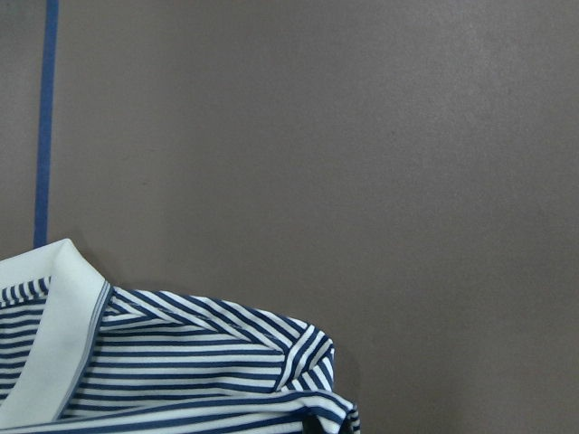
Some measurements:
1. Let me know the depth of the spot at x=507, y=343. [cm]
Estimated at 20.5 centimeters.
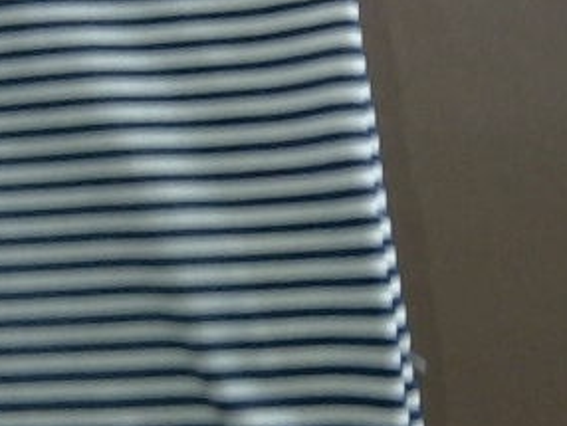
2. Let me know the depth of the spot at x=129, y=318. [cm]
Estimated at 21.6 centimeters.
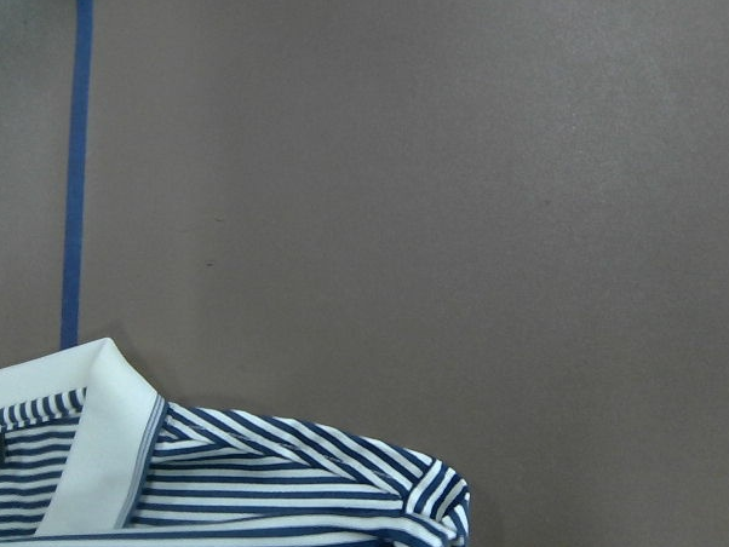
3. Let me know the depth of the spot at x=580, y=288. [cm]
Estimated at 22.3 centimeters.
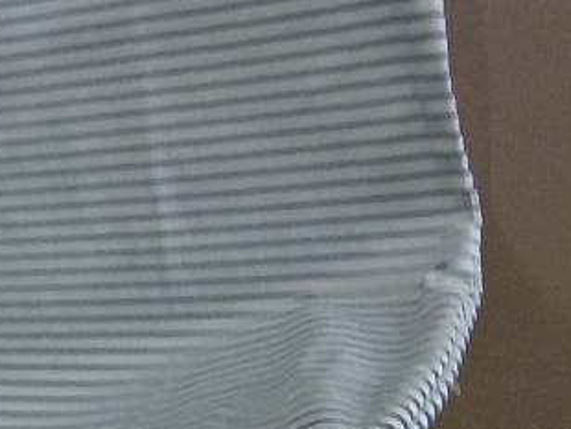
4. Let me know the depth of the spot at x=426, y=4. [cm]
Estimated at 28.5 centimeters.
